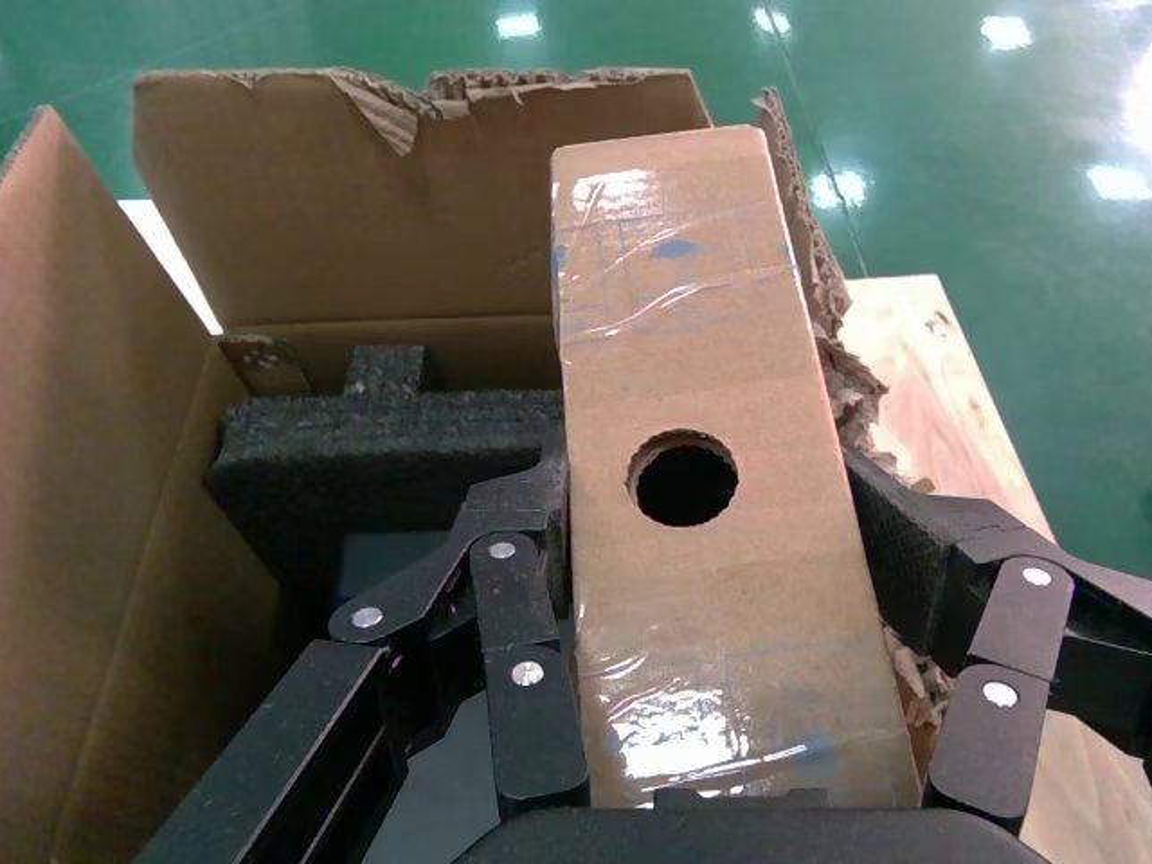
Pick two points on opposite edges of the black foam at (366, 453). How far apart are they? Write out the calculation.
True span: about 16.6 cm
Endpoints: (234, 521), (490, 391)
Apparent span = sqrt((490 - 234)^2 + (521 - 391)^2) = 287 px
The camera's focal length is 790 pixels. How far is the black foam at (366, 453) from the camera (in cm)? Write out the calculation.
Depth = focal length * true span / apparent span = 790 * 16.6 / 287 = 45.7 cm
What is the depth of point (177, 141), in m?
0.350
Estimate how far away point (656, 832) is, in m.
0.068
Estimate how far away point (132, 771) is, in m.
0.344
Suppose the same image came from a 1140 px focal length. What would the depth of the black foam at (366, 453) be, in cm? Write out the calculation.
Depth = focal length * true span / apparent span = 1140 * 16.6 / 287 = 65.9 cm
